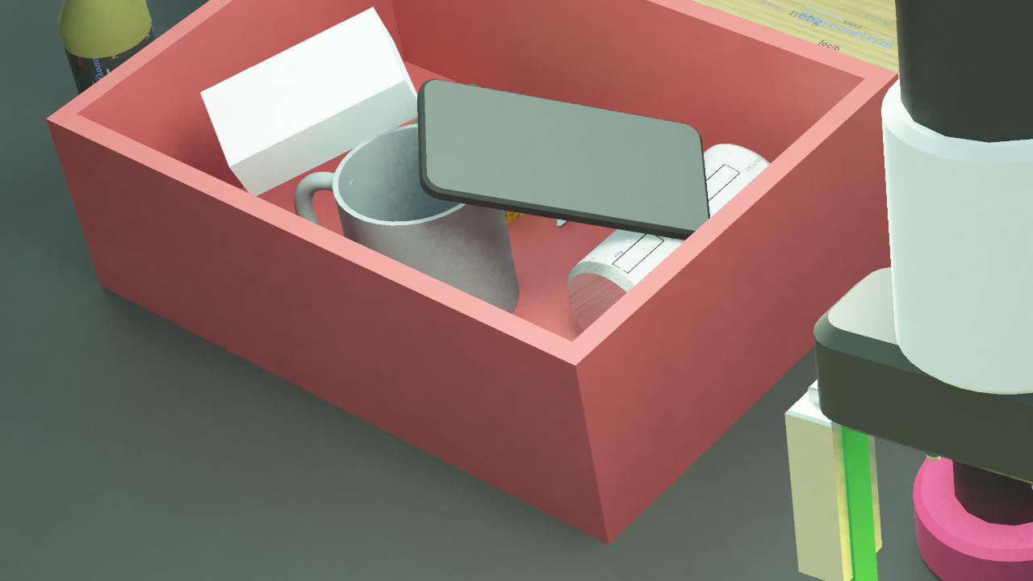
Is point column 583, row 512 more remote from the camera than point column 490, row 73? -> no
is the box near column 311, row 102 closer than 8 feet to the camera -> yes
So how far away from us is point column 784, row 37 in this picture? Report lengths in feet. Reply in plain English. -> Point column 784, row 37 appears at a camera distance of 4.8 feet.
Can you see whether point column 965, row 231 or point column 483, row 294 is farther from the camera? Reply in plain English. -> Given point column 965, row 231 and point column 483, row 294, the farther one from the lens is point column 483, row 294.
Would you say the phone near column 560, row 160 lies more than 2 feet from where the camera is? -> yes
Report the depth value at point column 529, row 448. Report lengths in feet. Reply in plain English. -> Point column 529, row 448 has a depth from the camera of 4.5 feet.
